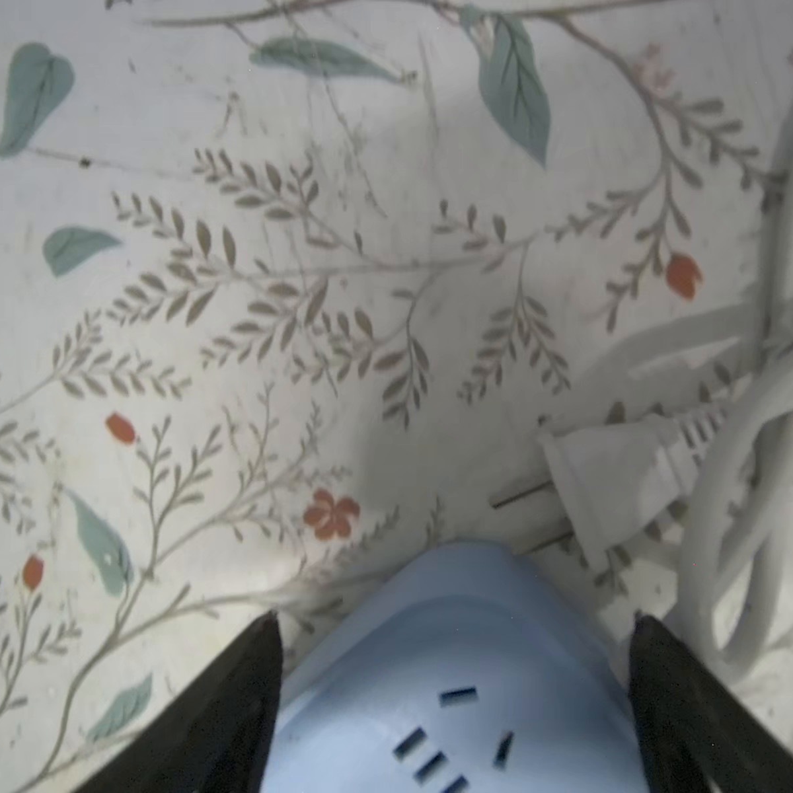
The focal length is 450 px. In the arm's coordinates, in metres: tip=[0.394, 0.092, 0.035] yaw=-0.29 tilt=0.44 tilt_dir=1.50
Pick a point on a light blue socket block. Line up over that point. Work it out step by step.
Light blue socket block: pixel (457, 686)
Going straight down, the gripper lands at: (451, 640)
Gap right in the picture ≈ 0.002 m
Gap up in the picture ≈ -0.006 m
Picture right, in the arm's axes = (cos(yaw), sin(yaw)) = (cos(-0.29), sin(-0.29)) = (0.958, -0.286)
Picture up, in the arm's axes = (-sin(yaw), cos(yaw)) = (0.286, 0.958)
Move = gap right × picture right + gap up × picture up = 0.002 × (0.958, -0.286) + (-0.006) × (0.286, 0.958) = (0.000, -0.006) m
Target = tip + move = (0.394, 0.092) + (0.000, -0.006) = (0.394, 0.086) m
Distance to move = √(0.000² + (-0.006)²) = 0.006 m
Lined up to begin with (within 0.02 m)? 0.006 < 0.02, so yes
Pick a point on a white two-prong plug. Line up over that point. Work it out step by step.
White two-prong plug: pixel (601, 481)
Going straight down, the gripper lands at: (451, 640)
Gap right in the picture ≈ 0.037 m
Gap up in the picture ≈ 0.027 m
Picture right, in the arm's axes = (cos(yaw), sin(yaw)) = (cos(-0.29), sin(-0.29)) = (0.958, -0.286)
Picture up, in the arm's axes = (-sin(yaw), cos(yaw)) = (0.286, 0.958)
Move = gap right × picture right + gap up × picture up = 0.037 × (0.958, -0.286) + 0.027 × (0.286, 0.958) = (0.043, 0.015) m
Target = tip + move = (0.394, 0.092) + (0.043, 0.015) = (0.437, 0.107) m
Distance to move = √(0.043² + 0.015²) = 0.046 m
Lined up to begin with (within 0.02 m)? 0.046 ≥ 0.02, so no
